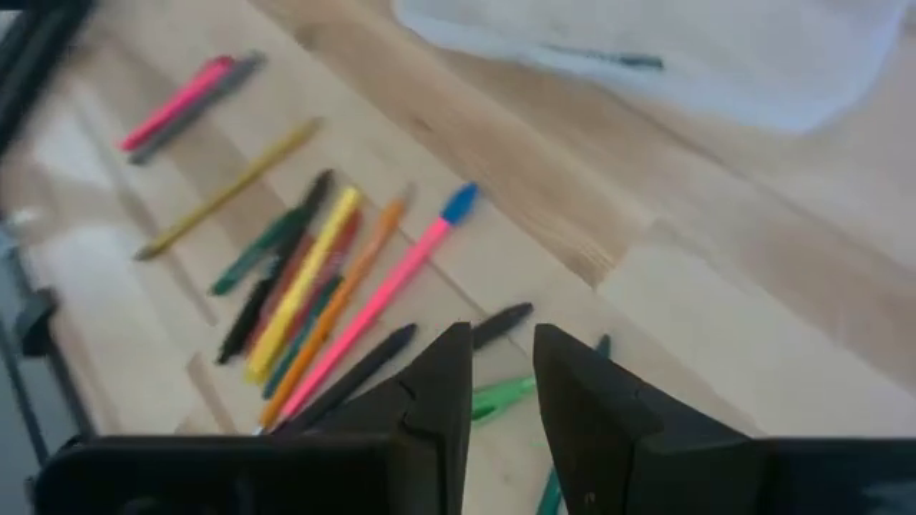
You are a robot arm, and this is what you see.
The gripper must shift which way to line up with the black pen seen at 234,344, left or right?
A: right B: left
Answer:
B
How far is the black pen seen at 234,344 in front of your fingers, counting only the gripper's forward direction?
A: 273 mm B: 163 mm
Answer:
B
